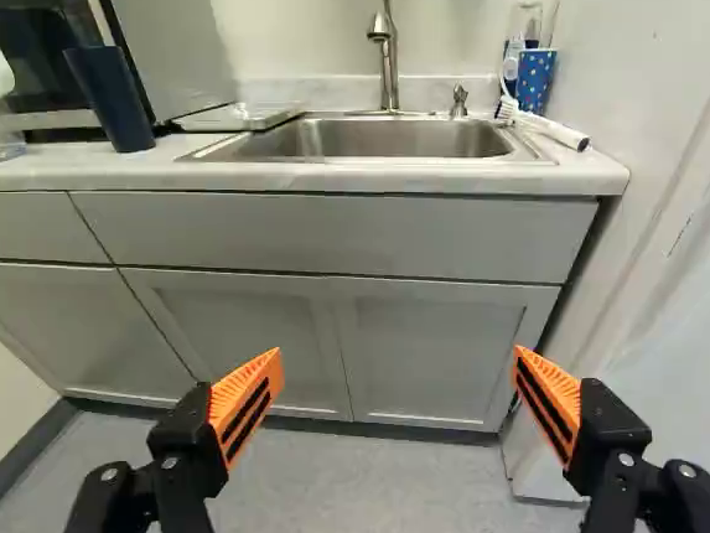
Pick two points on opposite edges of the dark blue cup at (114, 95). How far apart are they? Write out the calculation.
Real span ≈ 8.5 cm
Endpoints: (90, 107), (135, 86)
Apparent span = √((135 - 90)² + (107 - 86)²) = 50 px
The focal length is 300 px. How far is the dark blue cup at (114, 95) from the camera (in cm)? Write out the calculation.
Depth = focal length × real span / apparent span = 300 × 8.5 / 50 = 51.0 cm
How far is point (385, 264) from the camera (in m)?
0.534
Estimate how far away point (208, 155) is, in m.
0.520
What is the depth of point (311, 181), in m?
0.463
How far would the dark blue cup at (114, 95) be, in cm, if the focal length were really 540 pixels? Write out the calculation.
Depth = focal length × real span / apparent span = 540 × 8.5 / 50 = 91.8 cm
